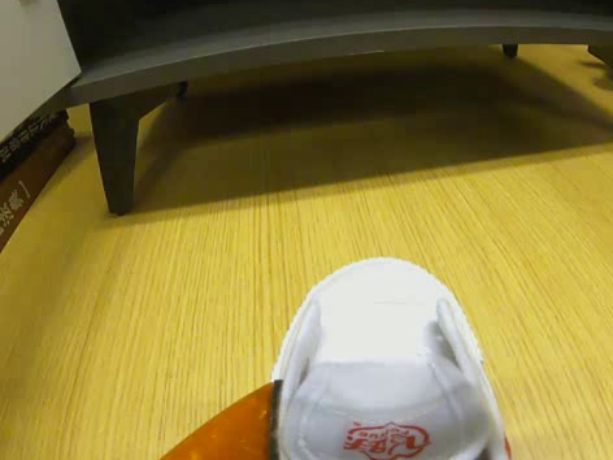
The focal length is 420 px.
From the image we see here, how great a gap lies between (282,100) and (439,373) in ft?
1.250

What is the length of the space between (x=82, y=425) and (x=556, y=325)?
257 millimetres

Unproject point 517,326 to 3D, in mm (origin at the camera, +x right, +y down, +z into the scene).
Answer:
(109, 59, 191)

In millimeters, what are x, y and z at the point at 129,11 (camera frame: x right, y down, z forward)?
(-180, -247, 336)

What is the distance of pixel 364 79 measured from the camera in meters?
0.451

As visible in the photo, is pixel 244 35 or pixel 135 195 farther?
pixel 135 195

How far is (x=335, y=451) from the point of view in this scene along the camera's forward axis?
3.91 inches

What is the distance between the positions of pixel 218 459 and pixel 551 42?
0.297 m

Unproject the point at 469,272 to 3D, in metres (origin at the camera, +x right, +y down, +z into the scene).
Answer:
(0.093, 0.028, 0.224)

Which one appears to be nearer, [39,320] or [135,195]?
[39,320]

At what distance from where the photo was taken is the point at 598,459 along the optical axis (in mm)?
125

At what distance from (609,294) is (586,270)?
23 mm

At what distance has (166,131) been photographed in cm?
41.9

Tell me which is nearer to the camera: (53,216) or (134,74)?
(134,74)

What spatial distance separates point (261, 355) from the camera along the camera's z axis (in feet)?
0.668

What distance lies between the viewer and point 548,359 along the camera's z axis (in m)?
0.173

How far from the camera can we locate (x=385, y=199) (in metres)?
0.284

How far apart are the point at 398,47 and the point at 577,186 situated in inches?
7.08

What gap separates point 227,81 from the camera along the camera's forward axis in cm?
50.8

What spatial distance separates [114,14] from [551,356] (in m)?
0.432

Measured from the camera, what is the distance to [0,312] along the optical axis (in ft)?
0.798
